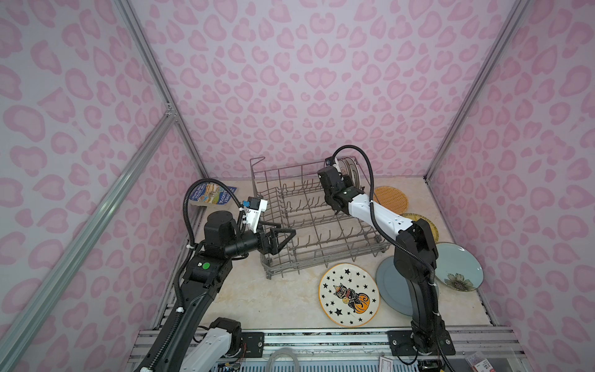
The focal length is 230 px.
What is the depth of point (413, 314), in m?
0.660
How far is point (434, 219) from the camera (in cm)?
105.8
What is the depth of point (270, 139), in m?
1.086
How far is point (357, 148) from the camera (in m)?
0.733
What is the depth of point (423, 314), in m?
0.623
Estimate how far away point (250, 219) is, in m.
0.615
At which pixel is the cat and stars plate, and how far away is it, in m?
(349, 296), 0.837 m
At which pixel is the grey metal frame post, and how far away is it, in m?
(171, 107), 0.920 m
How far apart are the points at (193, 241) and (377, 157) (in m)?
0.936
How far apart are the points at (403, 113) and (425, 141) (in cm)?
20.8
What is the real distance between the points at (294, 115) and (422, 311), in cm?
84.2
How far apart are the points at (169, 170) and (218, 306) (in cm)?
57.8
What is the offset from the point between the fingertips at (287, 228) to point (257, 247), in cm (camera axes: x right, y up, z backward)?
-7.3, -4.2, 6.5
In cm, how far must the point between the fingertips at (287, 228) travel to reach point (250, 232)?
11.4
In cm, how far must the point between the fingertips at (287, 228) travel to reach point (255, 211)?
11.5
